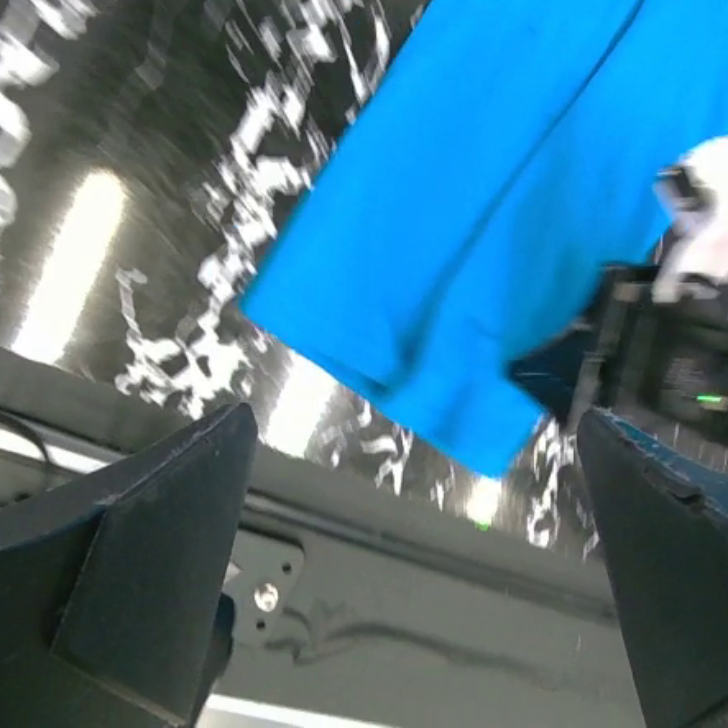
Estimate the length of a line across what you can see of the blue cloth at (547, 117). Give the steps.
Physical size ≈ 19.6 cm
Edge pixels: (417, 26), (652, 192)
Size in the image = √((652 - 417)² + (192 - 26)²) = 288 px
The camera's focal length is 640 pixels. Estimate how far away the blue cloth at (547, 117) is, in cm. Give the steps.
Distance from the camera = focal length · physical size / size in the image = 640 · 19.6 / 288 = 43.6 cm
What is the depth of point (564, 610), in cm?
48.7
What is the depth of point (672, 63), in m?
0.436
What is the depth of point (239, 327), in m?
0.379
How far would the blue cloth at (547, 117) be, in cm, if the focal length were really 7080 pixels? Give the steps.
Distance from the camera = focal length · physical size / size in the image = 7080 · 19.6 / 288 = 481.8 cm
